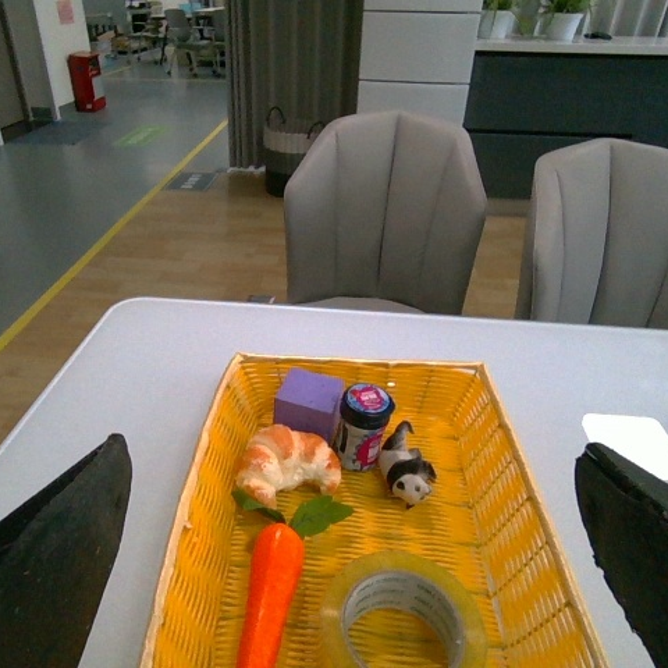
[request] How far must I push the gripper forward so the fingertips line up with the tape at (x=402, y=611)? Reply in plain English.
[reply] 7.2in more.
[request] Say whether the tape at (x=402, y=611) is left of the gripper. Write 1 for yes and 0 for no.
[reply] 0
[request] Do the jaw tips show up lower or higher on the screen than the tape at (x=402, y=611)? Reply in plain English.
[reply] The jaw tips are higher in the photo.
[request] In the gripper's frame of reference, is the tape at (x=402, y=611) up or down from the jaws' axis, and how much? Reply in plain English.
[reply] Should be 12.5in down.
